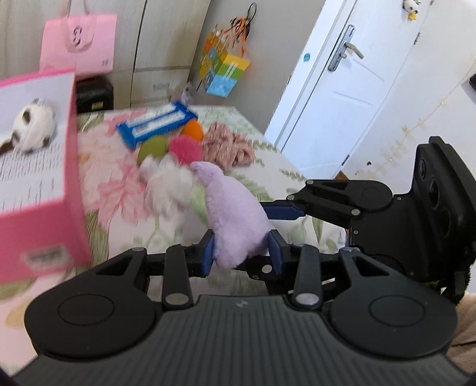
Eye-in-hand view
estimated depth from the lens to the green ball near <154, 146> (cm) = 29.9
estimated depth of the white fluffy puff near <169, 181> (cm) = 25.3
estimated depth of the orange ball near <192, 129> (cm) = 34.7
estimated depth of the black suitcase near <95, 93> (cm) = 66.0
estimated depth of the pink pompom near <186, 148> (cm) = 30.7
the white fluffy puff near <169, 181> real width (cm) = 6.0
